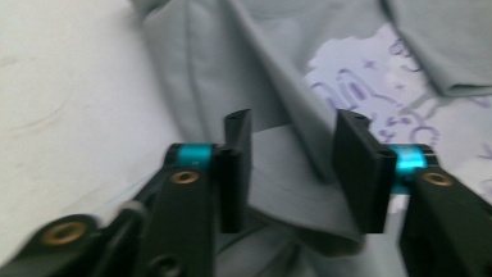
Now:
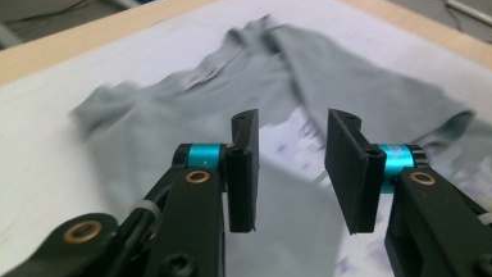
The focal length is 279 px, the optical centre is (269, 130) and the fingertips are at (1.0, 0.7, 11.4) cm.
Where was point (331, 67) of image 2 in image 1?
out of view
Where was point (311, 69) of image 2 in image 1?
out of view
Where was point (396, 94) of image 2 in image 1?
out of view
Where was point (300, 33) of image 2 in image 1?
out of view
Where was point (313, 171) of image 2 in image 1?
[409, 93]
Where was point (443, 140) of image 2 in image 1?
out of view
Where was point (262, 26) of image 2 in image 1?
out of view
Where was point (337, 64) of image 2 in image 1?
out of view
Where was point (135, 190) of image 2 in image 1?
[191, 79]
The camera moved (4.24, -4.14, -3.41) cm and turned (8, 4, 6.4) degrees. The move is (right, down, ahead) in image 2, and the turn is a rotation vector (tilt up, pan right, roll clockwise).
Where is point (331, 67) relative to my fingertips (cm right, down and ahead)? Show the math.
In image 1: out of view, so can't triangulate
Depth ≈ 30.7 cm
Right of the camera = (x - centre x) * depth / focal length = (331 - 269) * 30.7 / 279 = 6.8 cm
Down from the camera = (y - centre y) * depth / focal length = (67 - 130) * 30.7 / 279 = -6.9 cm
Offset = (right, down, depth) - fingertips = (6.8, -6.9, 30.7) - (1.0, 0.7, 11.4) = (5.8, -7.6, 19.3) cm
Between the fingers? no
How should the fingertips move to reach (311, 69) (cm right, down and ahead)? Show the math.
In image 1: out of view, so can't triangulate
Depth ≈ 29.5 cm
Right of the camera = (x - centre x) * depth / focal length = (311 - 269) * 29.5 / 279 = 4.4 cm
Down from the camera = (y - centre y) * depth / focal length = (69 - 130) * 29.5 / 279 = -6.4 cm
Offset = (right, down, depth) - fingertips = (4.4, -6.4, 29.5) - (1.0, 0.7, 11.4) = (3.4, -7.1, 18.1) cm
Between the fingers? no
